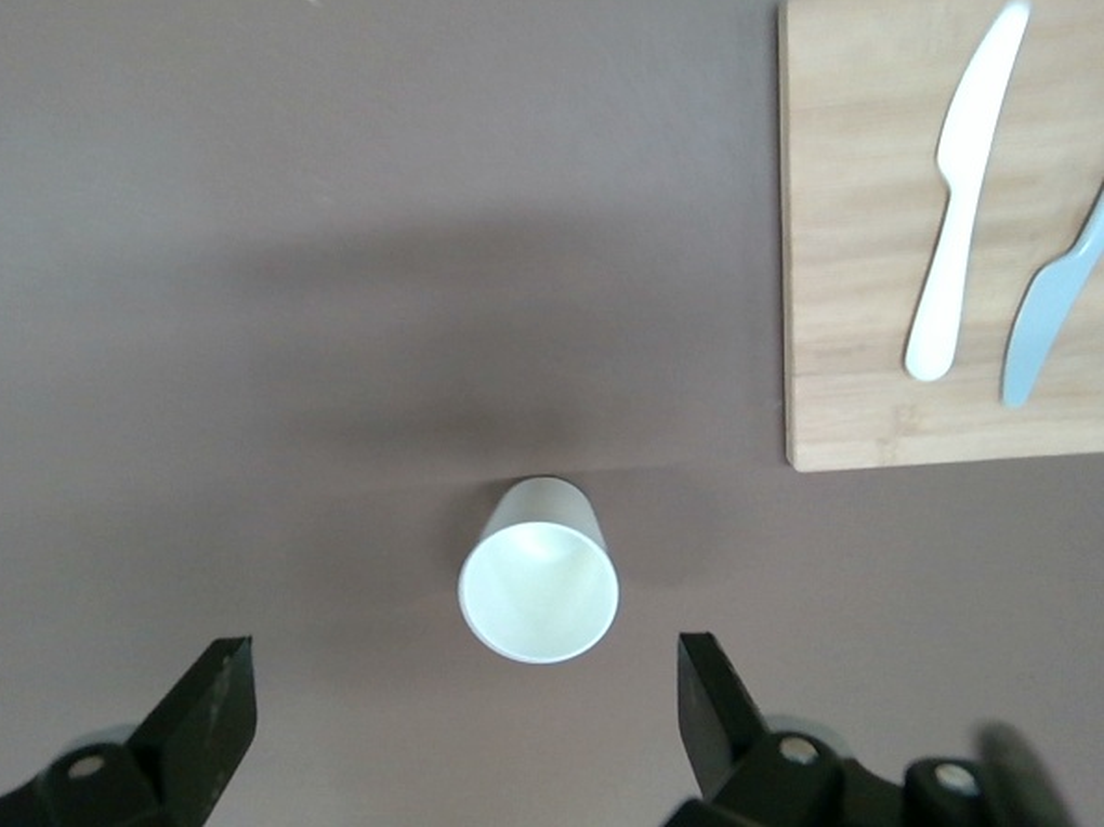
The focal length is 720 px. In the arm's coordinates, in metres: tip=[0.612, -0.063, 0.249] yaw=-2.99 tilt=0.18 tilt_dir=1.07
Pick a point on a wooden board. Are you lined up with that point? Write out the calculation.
Wooden board: pixel (878, 51)
Going straight down, the gripper lands at: (536, 380)
Gap right in the image ≈ 0.161 m
Gap up in the image ≈ 0.162 m
Image right, in the arm's axes = (cos(yaw), sin(yaw)) = (cos(-2.99), sin(-2.99)) = (-0.989, -0.151)
Image up, in the arm's axes = (-sin(yaw), cos(yaw)) = (0.151, -0.989)
Move = gap right × image right + gap up × image up = 0.161 × (-0.989, -0.151) + 0.162 × (0.151, -0.989) = (-0.135, -0.185) m
Goal = tip + move = (0.612, -0.063) + (-0.135, -0.185) = (0.477, -0.248) m
Distance to move = √((-0.135)² + (-0.185)²) = 0.229 m
Lined up (within 0.02 m)? 0.229 ≥ 0.02, so no
